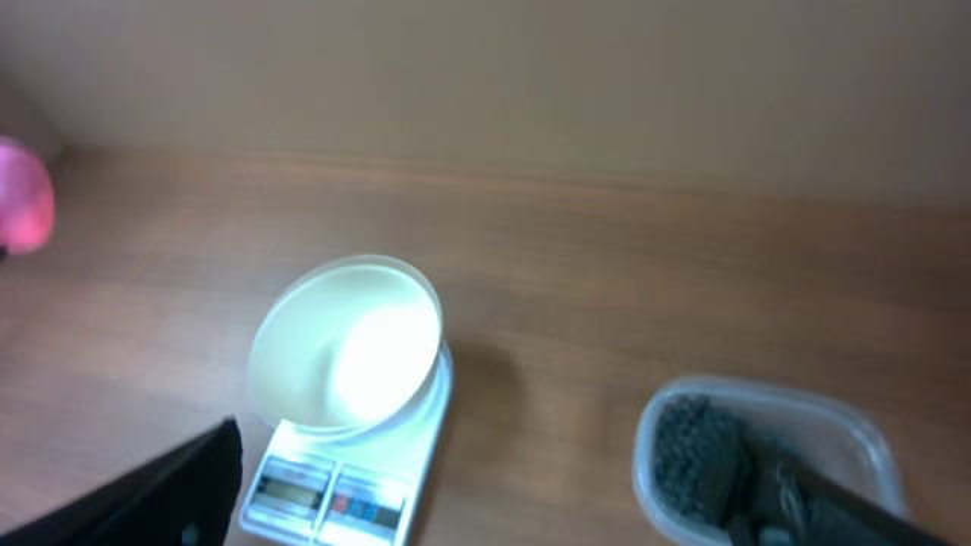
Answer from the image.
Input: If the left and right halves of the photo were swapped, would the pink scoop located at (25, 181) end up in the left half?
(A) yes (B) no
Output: B
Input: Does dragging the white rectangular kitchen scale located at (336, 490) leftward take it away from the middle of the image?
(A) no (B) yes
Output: B
